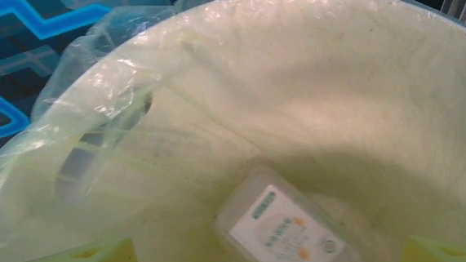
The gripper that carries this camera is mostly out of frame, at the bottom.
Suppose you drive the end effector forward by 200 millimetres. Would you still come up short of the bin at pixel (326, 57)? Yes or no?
no
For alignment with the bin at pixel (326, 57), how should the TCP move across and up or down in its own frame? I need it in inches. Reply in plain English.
The sideways and vertical offset from the gripper's axis to the bin at pixel (326, 57) is 1.6 inches right and 1.0 inches up.
